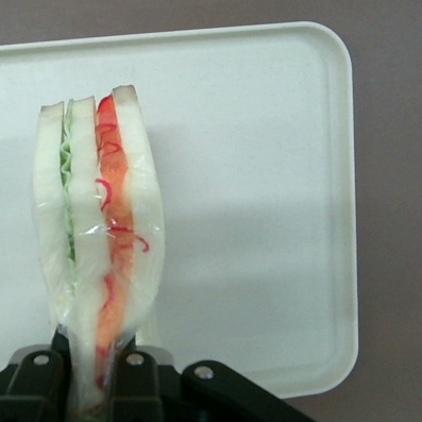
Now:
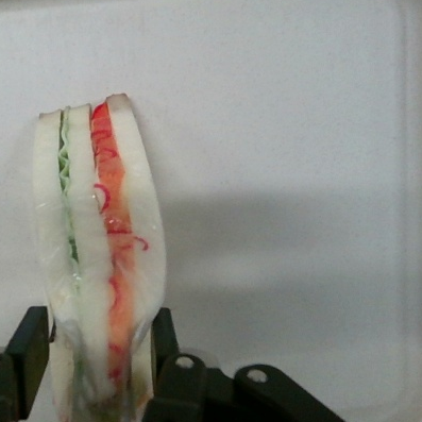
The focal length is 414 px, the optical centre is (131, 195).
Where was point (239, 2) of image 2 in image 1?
[206, 57]
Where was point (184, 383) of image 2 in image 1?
on the gripper
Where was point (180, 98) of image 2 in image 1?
[162, 127]
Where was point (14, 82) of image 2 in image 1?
[36, 115]
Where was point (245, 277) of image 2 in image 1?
[212, 264]
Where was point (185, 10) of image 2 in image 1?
[165, 62]
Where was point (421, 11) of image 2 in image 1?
[338, 65]
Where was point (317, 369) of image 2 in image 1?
[268, 335]
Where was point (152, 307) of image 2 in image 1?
moved
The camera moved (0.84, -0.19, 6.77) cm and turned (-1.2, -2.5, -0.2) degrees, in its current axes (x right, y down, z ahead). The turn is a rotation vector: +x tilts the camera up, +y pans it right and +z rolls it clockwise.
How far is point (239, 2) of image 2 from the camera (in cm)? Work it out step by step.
Same point in image 1: (206, 57)
Lens distortion: small
Corrected for the turn = (206, 57) rotated by (1.2, 2.5, 0.2) degrees = (226, 46)
Disparity in y = 46 - 2 = 44 px
Pixels from centre = 46 - 195 = -149 px
Depth = (focal length · move down - pixels from centre · move ahead) / disparity = (414 · (-0.19) - (-149) · 6.77) / 44 = (-78.66 - (-1008.73)) / 44 = 930.07 / 44 = 21.1 cm
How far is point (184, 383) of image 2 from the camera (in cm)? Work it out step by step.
Same point in image 1: it moves with the camera, so can't triangulate
Depth ≈ 10.7 cm
